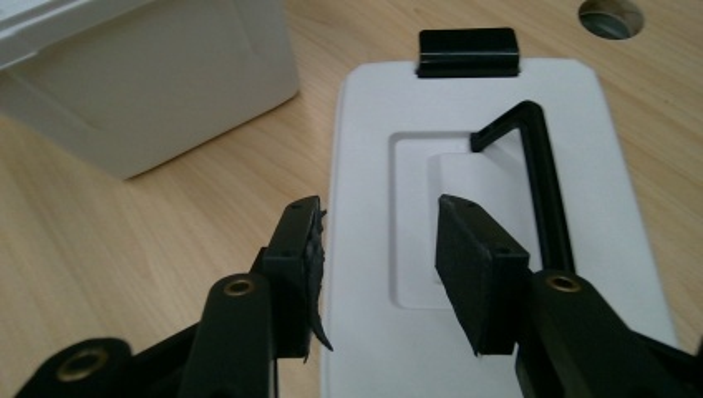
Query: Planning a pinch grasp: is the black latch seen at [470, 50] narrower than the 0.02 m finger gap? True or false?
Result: false
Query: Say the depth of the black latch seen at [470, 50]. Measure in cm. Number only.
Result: 23.3
